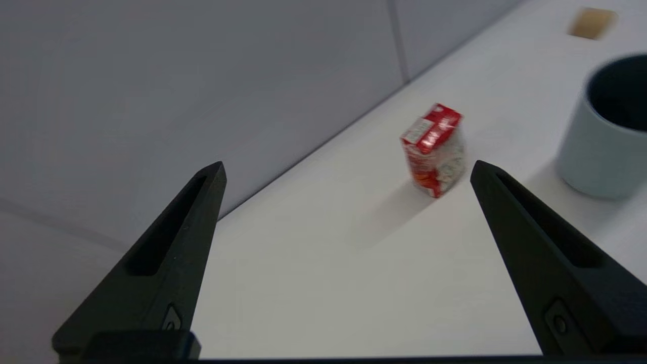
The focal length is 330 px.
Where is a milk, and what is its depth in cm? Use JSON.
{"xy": [434, 149], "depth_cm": 27.8}
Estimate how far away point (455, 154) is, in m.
0.307
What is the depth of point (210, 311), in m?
0.375
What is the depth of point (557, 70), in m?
0.369
